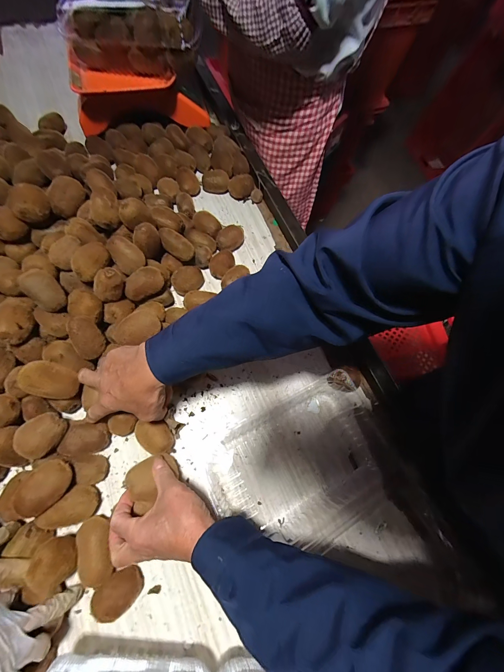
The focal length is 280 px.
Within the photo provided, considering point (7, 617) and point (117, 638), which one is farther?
point (117, 638)

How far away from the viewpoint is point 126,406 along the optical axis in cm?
36.2

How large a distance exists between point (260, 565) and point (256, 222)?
60.5cm

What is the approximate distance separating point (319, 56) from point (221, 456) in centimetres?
68.6

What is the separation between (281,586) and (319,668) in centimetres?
5.5

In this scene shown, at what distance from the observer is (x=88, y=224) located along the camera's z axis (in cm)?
49.2

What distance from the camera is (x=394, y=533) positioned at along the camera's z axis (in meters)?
0.438

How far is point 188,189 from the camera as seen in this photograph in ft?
2.100

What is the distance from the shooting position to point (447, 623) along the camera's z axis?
0.748 ft

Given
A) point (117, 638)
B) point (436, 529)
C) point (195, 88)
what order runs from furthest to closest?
1. point (195, 88)
2. point (436, 529)
3. point (117, 638)

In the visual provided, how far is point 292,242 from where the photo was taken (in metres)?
0.610

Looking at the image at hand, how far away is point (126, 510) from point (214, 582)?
147 mm

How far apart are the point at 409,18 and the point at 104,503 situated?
1.443 metres

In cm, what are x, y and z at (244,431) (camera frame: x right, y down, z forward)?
(-1.3, 15.8, 47.1)

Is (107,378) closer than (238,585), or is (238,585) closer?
(238,585)

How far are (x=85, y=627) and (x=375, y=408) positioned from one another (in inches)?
20.33

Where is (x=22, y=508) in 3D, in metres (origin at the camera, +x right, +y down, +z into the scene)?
(-0.285, 0.214, 0.353)

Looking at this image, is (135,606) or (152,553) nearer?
(152,553)

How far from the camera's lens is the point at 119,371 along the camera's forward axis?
1.186 ft

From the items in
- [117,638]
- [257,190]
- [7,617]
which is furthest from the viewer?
[257,190]

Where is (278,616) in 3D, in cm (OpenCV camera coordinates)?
(2.3, 24.1, 24.5)

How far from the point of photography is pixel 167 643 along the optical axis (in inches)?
14.44

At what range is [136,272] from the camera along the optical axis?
0.481m
